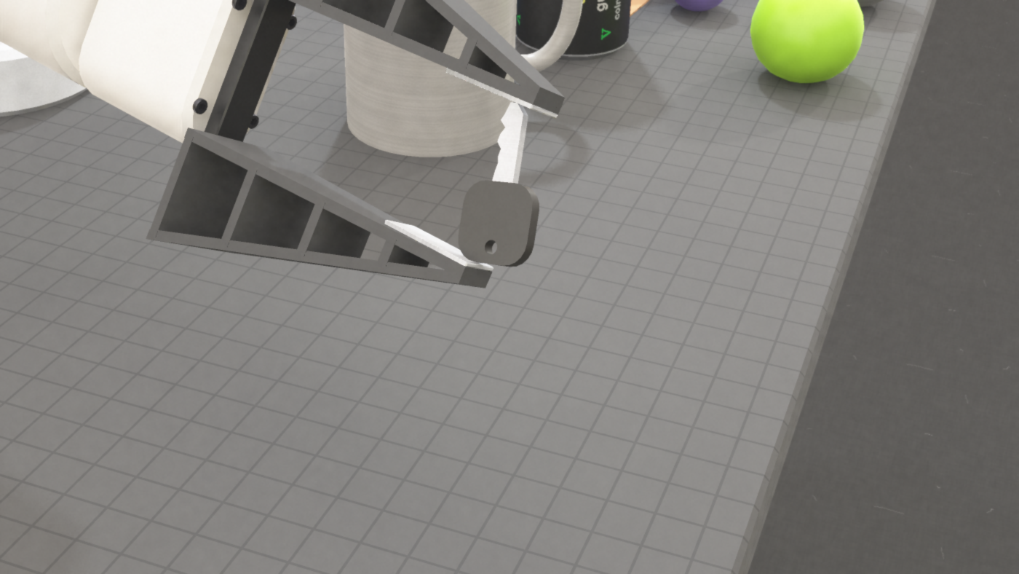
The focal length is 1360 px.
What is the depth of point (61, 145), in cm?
66.5
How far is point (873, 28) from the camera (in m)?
0.833
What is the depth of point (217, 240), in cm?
40.4
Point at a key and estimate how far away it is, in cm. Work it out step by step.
Location: (501, 204)
Opposite edges: (492, 264), (516, 103)
Apparent span = sqrt((516 - 492)^2 + (264 - 103)^2) = 163 px
Physical span: about 4.4 cm
Depth = focal length * physical span / apparent span = 1360 * 4.4 / 163 = 36.7 cm
